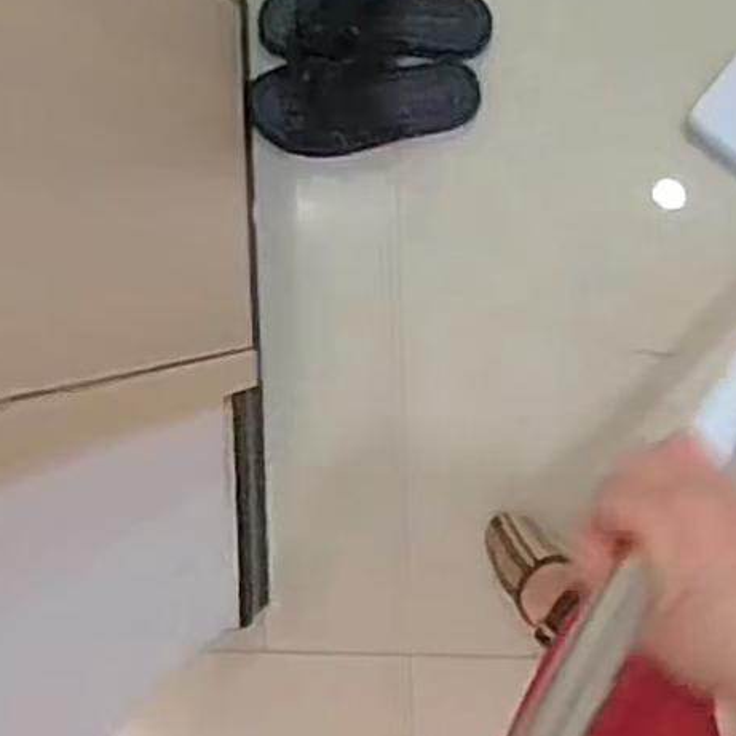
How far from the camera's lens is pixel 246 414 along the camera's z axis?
1184 mm

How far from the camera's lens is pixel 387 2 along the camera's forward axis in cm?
113.8

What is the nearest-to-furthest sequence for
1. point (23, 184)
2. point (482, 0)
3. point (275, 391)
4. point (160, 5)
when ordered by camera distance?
point (23, 184), point (160, 5), point (482, 0), point (275, 391)

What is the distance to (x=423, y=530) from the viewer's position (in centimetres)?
124.6

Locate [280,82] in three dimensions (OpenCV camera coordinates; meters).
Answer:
(-0.095, -0.309, 1.171)

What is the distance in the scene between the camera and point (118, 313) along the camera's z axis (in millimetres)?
846

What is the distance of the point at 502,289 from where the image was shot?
1212mm

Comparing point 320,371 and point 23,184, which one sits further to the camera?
point 320,371

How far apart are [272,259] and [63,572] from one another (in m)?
0.53

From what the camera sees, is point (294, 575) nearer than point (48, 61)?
No

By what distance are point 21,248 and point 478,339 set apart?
60.0 centimetres

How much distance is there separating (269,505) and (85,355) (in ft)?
1.64

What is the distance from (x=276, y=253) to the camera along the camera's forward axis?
1.22 metres

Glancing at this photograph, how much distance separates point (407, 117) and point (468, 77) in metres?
0.08

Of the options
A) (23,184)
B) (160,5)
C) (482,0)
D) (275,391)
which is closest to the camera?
(23,184)

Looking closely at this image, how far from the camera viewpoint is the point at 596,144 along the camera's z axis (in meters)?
1.16

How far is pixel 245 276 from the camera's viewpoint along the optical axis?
44.37 inches

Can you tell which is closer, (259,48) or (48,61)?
(48,61)

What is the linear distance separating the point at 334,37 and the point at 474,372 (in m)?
0.40

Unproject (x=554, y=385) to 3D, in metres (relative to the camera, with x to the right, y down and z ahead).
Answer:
(0.210, 0.020, 1.212)

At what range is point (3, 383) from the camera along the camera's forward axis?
0.74 m

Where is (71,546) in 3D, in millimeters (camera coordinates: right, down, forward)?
(-208, 125, 784)

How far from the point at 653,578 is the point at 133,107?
59.8 centimetres
